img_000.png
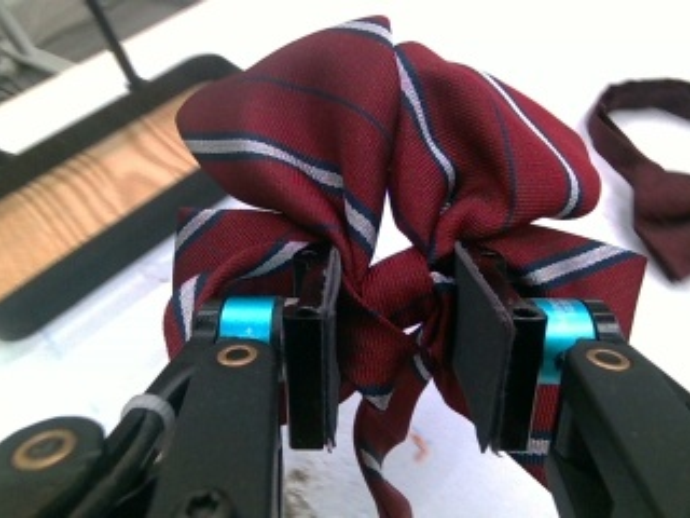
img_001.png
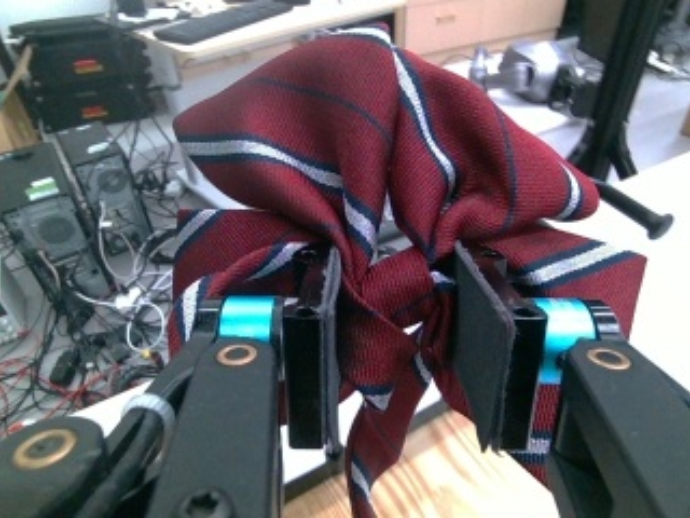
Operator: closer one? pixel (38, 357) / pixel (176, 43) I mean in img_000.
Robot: Pixel (38, 357)
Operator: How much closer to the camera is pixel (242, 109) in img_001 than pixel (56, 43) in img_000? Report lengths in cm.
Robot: 160.7 centimeters
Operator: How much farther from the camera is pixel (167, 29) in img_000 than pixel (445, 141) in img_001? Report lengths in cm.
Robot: 30.8 centimeters
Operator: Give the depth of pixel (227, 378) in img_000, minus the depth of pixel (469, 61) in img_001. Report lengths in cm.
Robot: -287.9 centimeters
